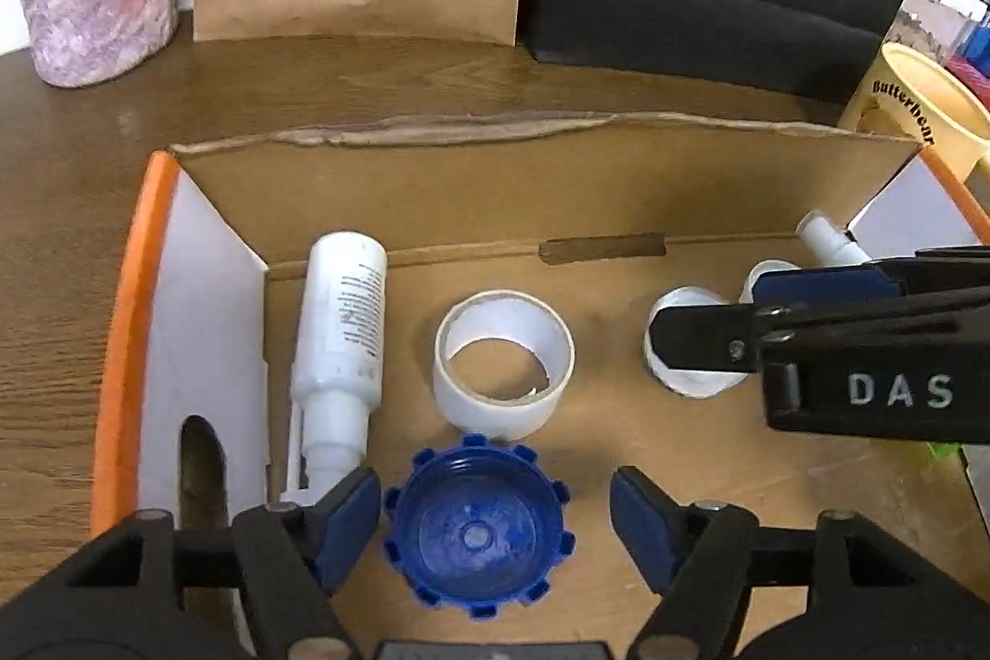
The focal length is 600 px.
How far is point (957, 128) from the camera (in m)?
0.244
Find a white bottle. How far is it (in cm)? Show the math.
Position in the image: (340, 344)
Edges: (291, 365), (382, 372)
Size in pixels = √((382 − 291)² + (372 − 365)²) = 91 px
Actual size ≈ 2.9 cm
Distance = focal length × actual size / size in pixels = 600 × 2.9 / 91 = 19.1 cm
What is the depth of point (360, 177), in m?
0.195
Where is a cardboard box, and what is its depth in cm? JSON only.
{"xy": [499, 136], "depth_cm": 19.2}
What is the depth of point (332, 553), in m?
0.103
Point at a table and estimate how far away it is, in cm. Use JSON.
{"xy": [5, 248], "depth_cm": 21.6}
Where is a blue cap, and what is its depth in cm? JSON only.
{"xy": [478, 529], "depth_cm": 16.1}
